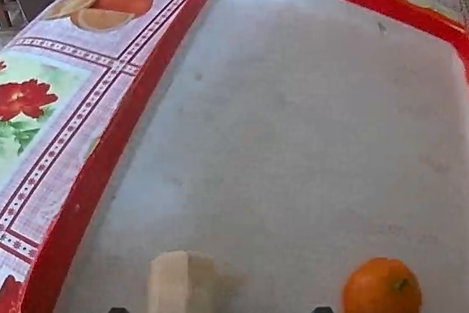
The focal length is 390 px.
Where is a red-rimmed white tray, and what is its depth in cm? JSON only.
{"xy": [307, 124], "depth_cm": 20.6}
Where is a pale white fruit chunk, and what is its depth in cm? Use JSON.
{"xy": [183, 280], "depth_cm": 13.5}
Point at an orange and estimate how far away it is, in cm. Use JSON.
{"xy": [381, 297], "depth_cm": 13.3}
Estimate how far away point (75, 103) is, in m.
0.204
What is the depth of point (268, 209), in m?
0.179
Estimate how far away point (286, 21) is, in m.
0.253
